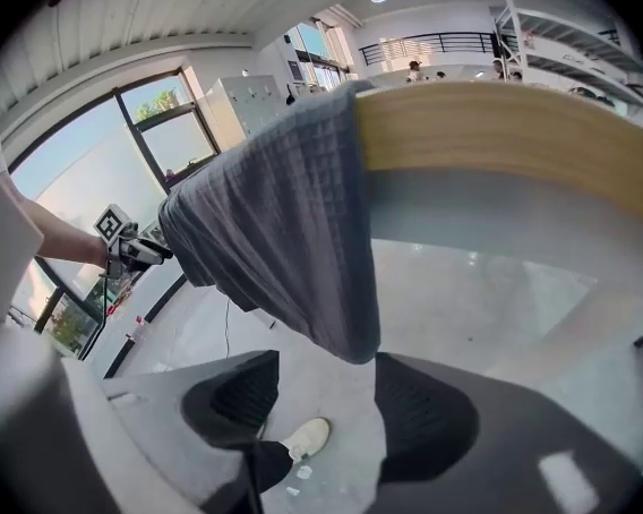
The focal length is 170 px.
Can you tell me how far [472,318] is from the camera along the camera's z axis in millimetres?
578

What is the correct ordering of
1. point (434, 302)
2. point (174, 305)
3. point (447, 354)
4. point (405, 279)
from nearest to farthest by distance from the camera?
point (447, 354)
point (434, 302)
point (405, 279)
point (174, 305)

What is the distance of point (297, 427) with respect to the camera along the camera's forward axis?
1.577ft

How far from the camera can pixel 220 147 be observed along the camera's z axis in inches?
80.29

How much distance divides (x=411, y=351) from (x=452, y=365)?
174 millimetres

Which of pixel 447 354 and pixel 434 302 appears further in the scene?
pixel 434 302

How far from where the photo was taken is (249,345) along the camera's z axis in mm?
850

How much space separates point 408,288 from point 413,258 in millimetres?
230

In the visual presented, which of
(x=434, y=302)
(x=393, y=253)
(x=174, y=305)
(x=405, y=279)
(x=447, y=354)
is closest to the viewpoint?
(x=447, y=354)

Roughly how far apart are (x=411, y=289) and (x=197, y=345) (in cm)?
142.1

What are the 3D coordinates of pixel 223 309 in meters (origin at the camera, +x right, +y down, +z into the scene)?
(-0.747, 0.391, 1.159)

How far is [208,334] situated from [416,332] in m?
1.280

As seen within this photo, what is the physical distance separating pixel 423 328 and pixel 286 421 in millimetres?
700

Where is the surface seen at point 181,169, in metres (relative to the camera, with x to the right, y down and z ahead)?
(-1.829, -1.184, 1.767)

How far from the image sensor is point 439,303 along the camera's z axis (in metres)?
0.693

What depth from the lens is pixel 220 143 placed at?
6.491 ft

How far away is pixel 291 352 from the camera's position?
75.0 cm

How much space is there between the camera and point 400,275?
0.894 meters

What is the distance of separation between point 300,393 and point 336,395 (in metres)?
0.158

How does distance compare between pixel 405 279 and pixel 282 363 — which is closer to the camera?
pixel 282 363

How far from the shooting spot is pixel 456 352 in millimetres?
509

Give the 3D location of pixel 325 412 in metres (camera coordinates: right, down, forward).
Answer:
(0.013, 0.594, 0.505)
